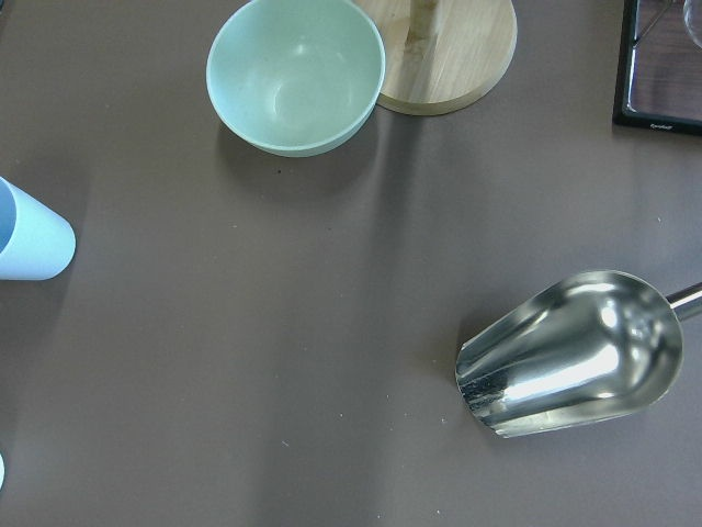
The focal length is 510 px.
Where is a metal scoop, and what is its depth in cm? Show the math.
Position in the image: (570, 354)
Opposite edges: (455, 374), (681, 329)
Apparent size = sqrt((681 - 455)^2 + (374 - 329)^2) = 230 px
Actual size: about 15.3 cm
Distance = focal length * actual size / apparent size = 510 * 15.3 / 230 = 33.9 cm
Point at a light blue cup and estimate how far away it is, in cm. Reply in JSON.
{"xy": [27, 235], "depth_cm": 36.1}
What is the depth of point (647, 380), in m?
0.341
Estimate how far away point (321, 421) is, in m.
0.383
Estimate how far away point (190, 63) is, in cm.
45.0
